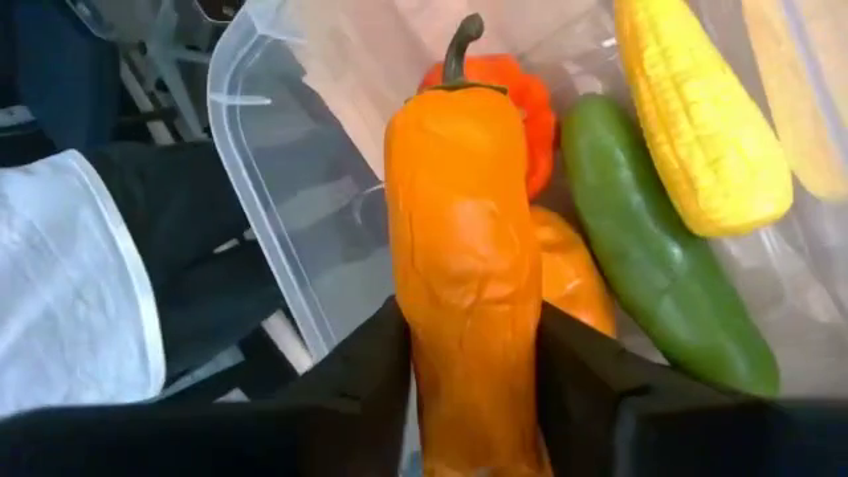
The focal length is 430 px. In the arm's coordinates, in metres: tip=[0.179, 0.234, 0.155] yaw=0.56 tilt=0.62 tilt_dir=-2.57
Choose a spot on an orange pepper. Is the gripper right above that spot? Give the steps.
Orange pepper: pixel (464, 252)
Going straight down, the gripper lands at: (626, 188)
Gap right in the image ≈ 0.007 m (as if seen from straight overhead; perspective puts the point's pixel left of the landing spot)
Gap up in the image ≈ 0.025 m (as if seen from straight overhead; perspective puts the point's pixel below the landing spot)
Image right, in the arm's axes = (cos(yaw), sin(yaw)) = (cos(0.56), sin(0.56)) = (0.847, 0.531)
Image up, in the arm's axes = (-sin(yaw), cos(yaw)) = (-0.531, 0.847)
Move = gap right × image right + gap up × image up = 0.007 × (0.847, 0.531) + 0.025 × (-0.531, 0.847) = (-0.007, 0.025) m
New position = tip + move = (0.179, 0.234) + (-0.007, 0.025) = (0.172, 0.259) m
Length of the move = √((-0.007)² + 0.025²) = 0.026 m
Lined up (within 0.02 m)? 0.026 ≥ 0.02, so no
